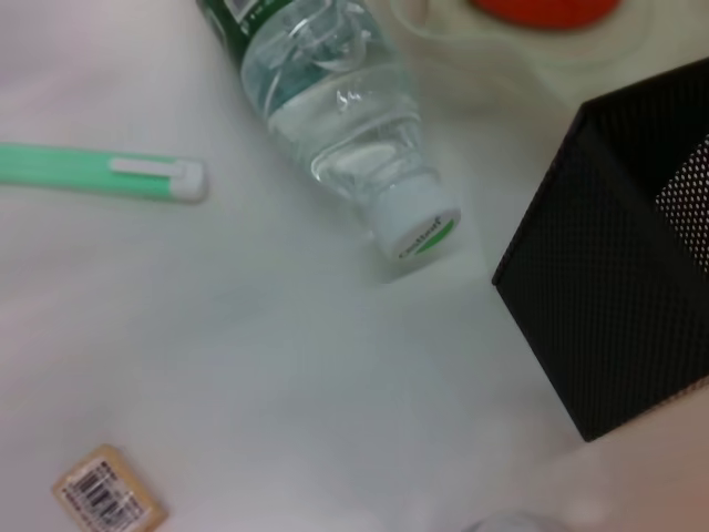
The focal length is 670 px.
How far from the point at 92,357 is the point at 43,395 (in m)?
0.020

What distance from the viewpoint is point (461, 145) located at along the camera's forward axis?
0.968 feet

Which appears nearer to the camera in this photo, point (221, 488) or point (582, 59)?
point (221, 488)

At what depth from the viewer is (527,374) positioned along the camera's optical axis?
0.820 feet

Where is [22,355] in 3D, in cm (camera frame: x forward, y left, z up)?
(24.4, 12.2, -3.2)

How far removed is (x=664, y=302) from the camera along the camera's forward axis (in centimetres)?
17.1

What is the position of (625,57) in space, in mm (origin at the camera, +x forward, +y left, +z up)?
(320, -124, 99)

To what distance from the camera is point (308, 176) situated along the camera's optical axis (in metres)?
0.284

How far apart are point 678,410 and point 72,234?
0.785ft

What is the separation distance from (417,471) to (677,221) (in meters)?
0.137

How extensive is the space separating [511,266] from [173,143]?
151mm

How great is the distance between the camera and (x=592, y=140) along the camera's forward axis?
17.2 centimetres

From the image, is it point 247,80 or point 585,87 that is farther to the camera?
point 585,87

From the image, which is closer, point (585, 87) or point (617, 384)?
point (617, 384)

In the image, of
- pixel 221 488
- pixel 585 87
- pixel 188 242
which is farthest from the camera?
pixel 585 87

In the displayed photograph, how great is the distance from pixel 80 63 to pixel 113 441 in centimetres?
17.3

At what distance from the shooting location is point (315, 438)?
0.236m

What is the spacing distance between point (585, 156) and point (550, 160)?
121 mm

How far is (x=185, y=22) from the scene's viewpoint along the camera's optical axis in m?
0.319

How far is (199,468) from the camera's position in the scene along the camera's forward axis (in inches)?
9.04

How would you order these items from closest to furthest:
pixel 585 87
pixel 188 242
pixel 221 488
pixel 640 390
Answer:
pixel 640 390, pixel 221 488, pixel 188 242, pixel 585 87

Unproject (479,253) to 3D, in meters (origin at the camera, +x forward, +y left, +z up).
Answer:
(0.272, -0.048, 0.006)

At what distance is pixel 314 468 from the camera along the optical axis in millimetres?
232
